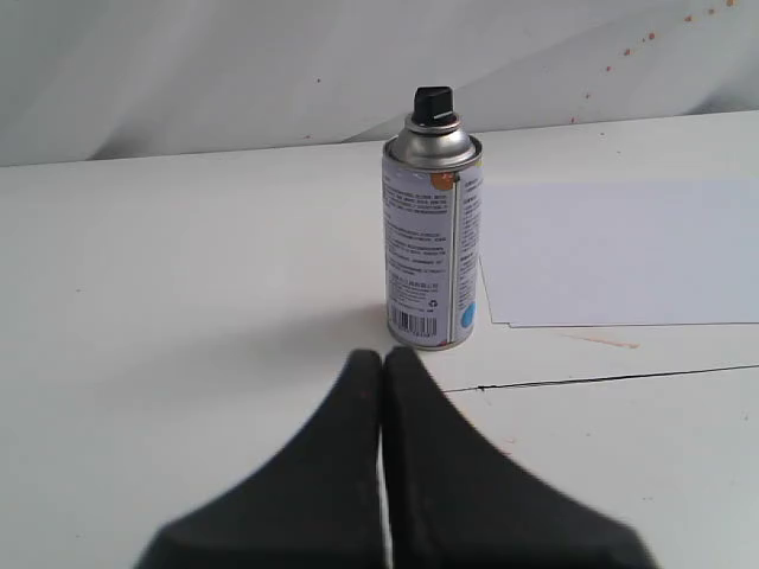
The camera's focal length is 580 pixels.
The small silver metal spray can measures 0.056 metres across.
The camera is separated from the small silver metal spray can by 0.337 metres.
The longest visible dimension of the small silver metal spray can is 0.165 metres.
